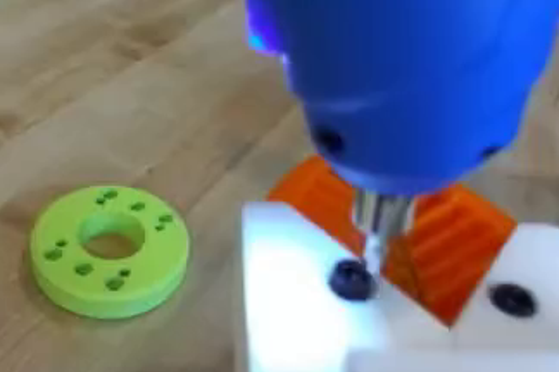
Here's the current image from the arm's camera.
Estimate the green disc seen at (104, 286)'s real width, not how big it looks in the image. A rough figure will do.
9 centimeters or so.
